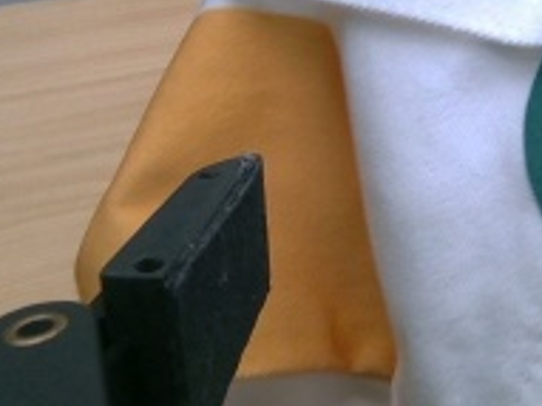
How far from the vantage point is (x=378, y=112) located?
5.26 inches

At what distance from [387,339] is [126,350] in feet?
0.393

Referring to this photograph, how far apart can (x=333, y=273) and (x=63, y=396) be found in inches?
4.83

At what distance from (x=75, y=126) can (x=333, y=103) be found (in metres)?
0.253

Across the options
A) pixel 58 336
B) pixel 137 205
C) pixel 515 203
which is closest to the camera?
pixel 58 336

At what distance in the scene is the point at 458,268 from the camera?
12.0cm

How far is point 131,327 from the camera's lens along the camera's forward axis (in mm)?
73

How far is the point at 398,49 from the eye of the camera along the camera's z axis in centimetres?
13.3

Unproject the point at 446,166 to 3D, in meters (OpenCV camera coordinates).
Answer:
(0.037, -0.008, 0.124)

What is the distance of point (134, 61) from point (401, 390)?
0.357m

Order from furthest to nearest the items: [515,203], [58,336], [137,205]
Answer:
1. [137,205]
2. [515,203]
3. [58,336]

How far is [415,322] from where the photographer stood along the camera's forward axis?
0.409 feet

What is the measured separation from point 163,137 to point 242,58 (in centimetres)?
3.0

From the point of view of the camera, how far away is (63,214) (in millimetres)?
337

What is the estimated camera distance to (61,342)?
6.8 cm

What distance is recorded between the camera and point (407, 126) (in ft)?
0.425

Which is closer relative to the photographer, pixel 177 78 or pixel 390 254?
pixel 390 254

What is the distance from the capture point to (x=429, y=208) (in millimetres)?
125

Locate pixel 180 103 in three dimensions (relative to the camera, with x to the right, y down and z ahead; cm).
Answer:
(-2.3, -2.6, 17.0)

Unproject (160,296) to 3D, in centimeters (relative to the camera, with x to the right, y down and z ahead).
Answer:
(-1.1, 1.0, 7.1)

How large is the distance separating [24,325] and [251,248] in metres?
0.033

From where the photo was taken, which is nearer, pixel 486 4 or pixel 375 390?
pixel 486 4
